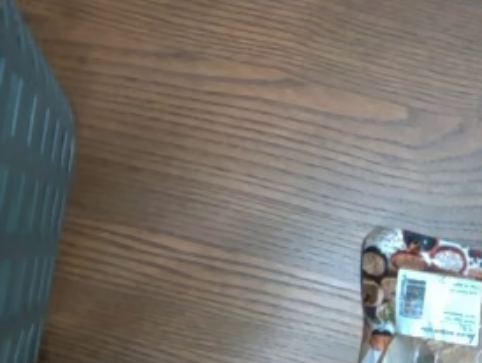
- How wide should I open the fingers to get around the white barcode label at (437, 296)?
A. 2.3 centimetres B. 4.8 centimetres
- B
